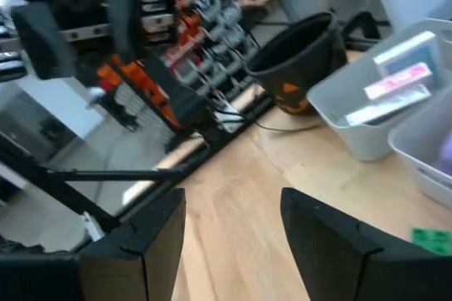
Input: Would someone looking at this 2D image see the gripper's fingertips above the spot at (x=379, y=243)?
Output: Yes.
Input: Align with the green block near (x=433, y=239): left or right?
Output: Right.
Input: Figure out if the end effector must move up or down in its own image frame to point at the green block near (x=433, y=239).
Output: Down.
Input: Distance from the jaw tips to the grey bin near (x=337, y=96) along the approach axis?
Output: 35.0 centimetres.
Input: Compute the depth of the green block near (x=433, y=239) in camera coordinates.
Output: 25.6 centimetres.
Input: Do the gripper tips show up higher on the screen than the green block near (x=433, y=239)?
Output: Yes.
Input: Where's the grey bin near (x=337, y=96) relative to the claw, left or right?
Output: Right.
